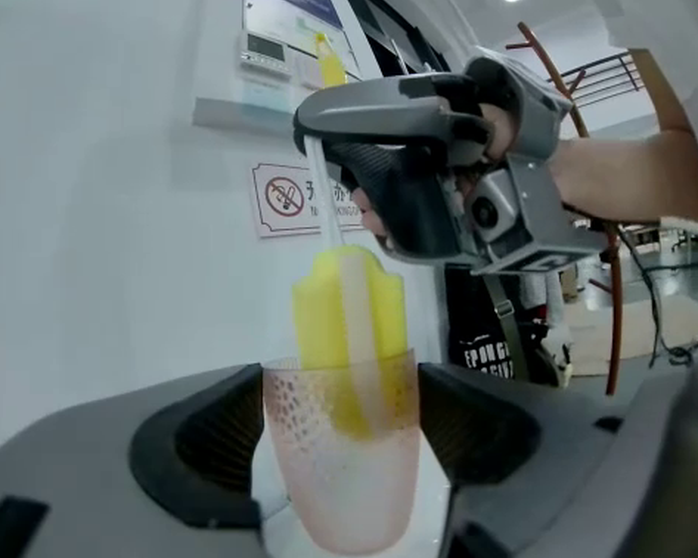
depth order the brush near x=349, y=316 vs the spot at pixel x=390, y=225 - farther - The spot at pixel x=390, y=225.
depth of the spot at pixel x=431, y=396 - 7.9cm.
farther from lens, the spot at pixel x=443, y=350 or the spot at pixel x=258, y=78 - The spot at pixel x=443, y=350.
